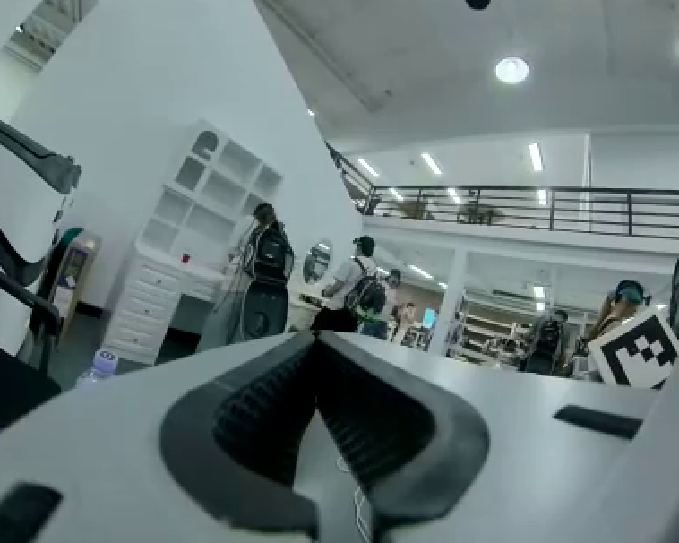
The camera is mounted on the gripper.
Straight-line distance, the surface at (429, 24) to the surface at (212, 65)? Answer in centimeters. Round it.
approx. 435 cm

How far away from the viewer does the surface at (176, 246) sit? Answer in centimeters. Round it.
approx. 195 cm

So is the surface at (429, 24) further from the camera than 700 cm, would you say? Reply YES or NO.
NO

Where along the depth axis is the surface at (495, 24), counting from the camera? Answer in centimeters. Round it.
approx. 312 cm

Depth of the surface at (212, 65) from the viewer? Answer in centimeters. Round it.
approx. 178 cm

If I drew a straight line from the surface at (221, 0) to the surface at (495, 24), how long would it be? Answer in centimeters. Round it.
approx. 458 cm

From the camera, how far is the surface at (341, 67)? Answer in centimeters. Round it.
approx. 525 cm

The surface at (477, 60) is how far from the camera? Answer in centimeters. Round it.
approx. 398 cm

